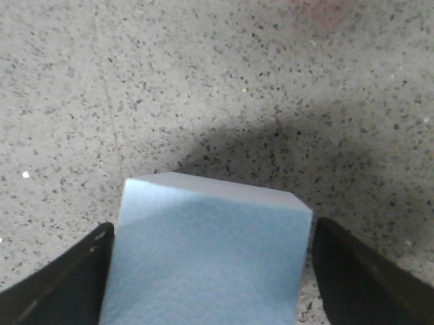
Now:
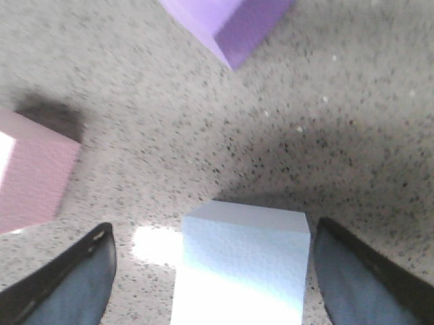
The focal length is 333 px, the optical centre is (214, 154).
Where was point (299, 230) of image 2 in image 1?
moved
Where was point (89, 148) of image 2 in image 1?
out of view
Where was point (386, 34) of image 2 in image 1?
out of view
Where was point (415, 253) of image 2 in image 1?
out of view
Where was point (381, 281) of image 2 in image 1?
on the gripper
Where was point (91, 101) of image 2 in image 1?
out of view
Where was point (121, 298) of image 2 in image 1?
out of view
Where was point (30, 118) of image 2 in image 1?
out of view
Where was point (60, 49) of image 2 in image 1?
out of view
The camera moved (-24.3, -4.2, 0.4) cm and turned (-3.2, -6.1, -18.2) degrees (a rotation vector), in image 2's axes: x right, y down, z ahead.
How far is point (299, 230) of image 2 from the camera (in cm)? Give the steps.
Same point in image 1: it moved, so can't triangulate
Estimated depth ≈ 14.5 cm
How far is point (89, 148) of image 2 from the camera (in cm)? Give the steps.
Same point in image 1: out of view, so can't triangulate
Estimated depth ≈ 23.3 cm
